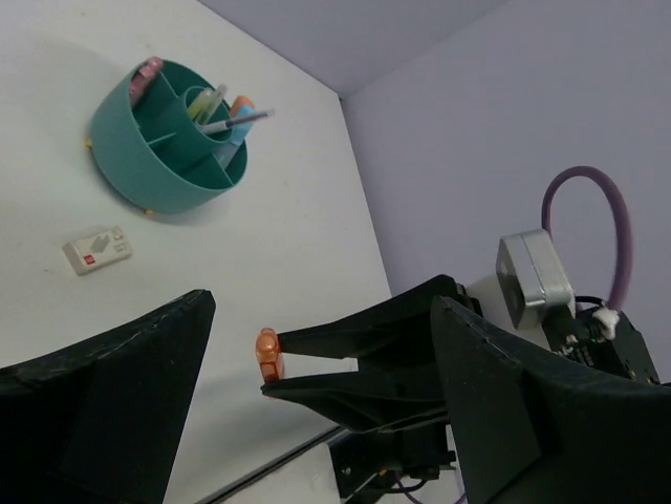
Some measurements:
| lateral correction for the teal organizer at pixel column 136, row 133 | left |
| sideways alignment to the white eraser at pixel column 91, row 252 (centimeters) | left: 22 |
